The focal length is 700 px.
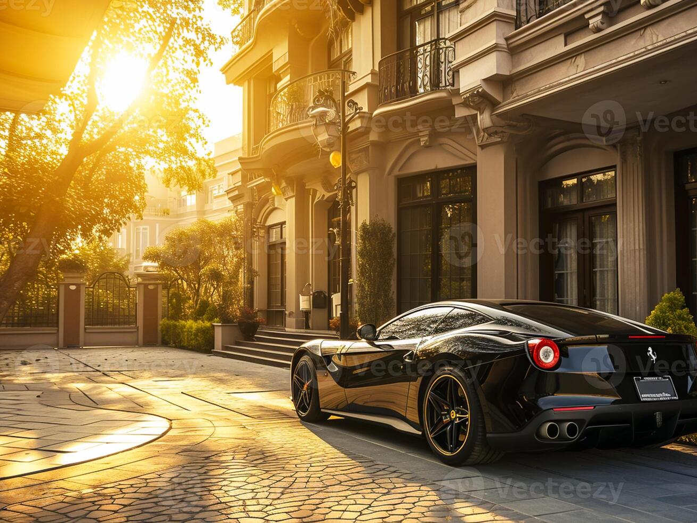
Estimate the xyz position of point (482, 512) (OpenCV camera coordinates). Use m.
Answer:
(0.82, 1.53, 4.25)

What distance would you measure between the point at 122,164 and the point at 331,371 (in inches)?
583

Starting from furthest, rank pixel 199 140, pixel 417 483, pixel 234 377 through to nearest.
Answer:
1. pixel 199 140
2. pixel 234 377
3. pixel 417 483

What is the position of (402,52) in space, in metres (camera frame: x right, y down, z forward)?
(1.15, -4.43, 14.81)

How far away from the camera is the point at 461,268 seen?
14.3 meters

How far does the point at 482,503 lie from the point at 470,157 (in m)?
10.2

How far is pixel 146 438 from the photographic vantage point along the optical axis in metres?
6.87

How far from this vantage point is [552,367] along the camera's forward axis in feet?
16.0

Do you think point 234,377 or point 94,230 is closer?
point 234,377

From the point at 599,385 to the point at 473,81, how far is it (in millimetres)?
7152

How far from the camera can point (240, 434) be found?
7194 millimetres

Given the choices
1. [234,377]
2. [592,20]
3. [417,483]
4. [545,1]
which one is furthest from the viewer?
[234,377]

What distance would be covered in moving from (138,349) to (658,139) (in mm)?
17917

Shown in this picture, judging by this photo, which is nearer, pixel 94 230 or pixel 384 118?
pixel 384 118

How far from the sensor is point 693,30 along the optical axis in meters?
7.36

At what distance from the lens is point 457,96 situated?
12.5m

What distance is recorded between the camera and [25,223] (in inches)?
655

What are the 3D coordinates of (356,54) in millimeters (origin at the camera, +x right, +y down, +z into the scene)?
(192, -4943, 16671)

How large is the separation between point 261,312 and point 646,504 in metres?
19.2

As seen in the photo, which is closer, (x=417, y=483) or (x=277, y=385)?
(x=417, y=483)

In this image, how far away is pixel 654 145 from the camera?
1044 centimetres

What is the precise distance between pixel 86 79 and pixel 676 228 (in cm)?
1517

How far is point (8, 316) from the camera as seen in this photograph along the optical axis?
22719 millimetres
